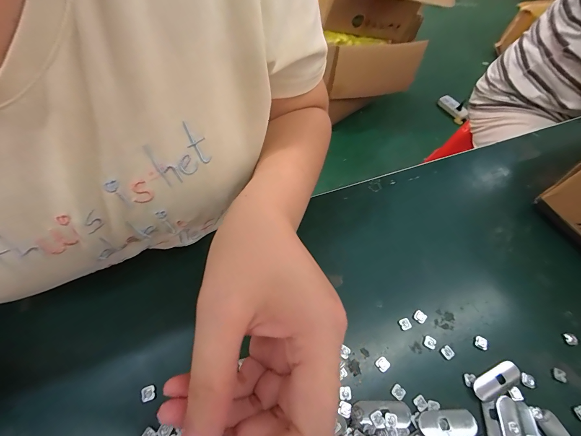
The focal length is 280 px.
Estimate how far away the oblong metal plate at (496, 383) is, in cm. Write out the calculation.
Opposite edges: (475, 395), (518, 368)
Actual size ≈ 4.5 cm
Apparent size = √((518 − 475)² + (395 − 368)²) = 51 px
Distance from the camera = focal length × actual size ÷ apparent size = 280 × 4.5 ÷ 51 = 24.7 cm
